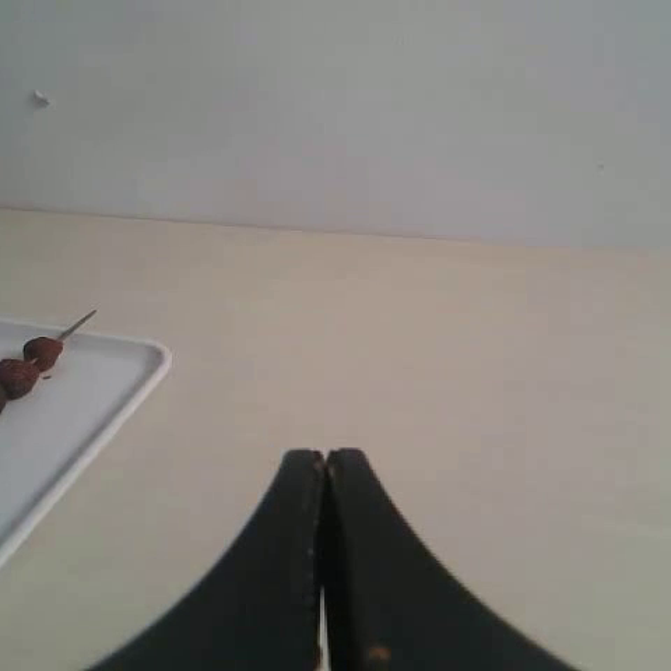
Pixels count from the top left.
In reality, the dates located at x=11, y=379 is 2.4cm wide.
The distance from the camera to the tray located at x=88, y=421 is 44.3cm.
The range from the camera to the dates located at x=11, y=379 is 45.7cm.
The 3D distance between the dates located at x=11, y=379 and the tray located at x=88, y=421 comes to 6.2cm.
